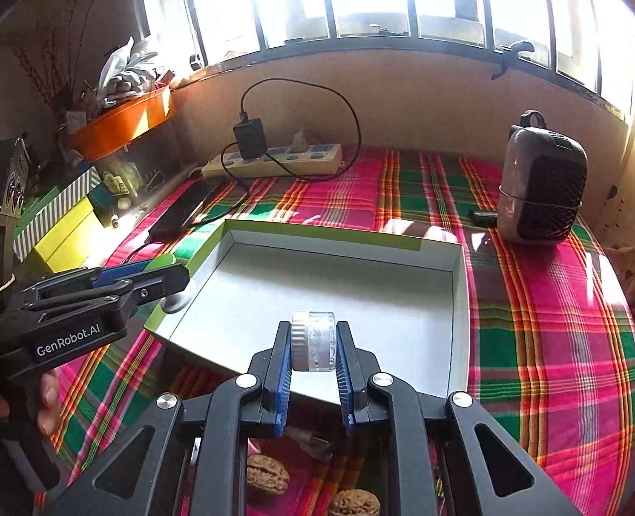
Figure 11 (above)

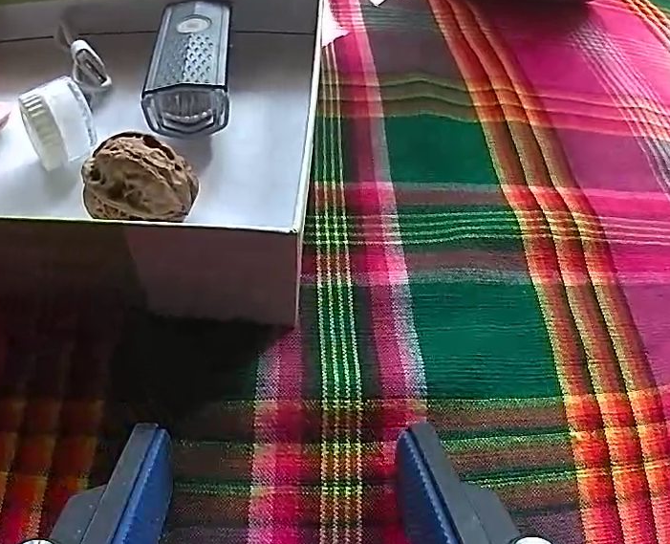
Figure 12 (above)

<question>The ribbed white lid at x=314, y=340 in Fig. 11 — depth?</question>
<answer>Approximately 102 millimeters.</answer>
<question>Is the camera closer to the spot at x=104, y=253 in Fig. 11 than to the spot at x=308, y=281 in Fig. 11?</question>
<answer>No.</answer>
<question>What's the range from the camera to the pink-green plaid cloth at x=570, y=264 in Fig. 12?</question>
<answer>Approximately 166 millimeters.</answer>
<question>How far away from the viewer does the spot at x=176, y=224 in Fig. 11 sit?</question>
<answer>Approximately 327 millimeters.</answer>
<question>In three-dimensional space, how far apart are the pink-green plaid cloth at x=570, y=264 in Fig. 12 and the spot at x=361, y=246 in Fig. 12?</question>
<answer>Approximately 63 millimeters.</answer>
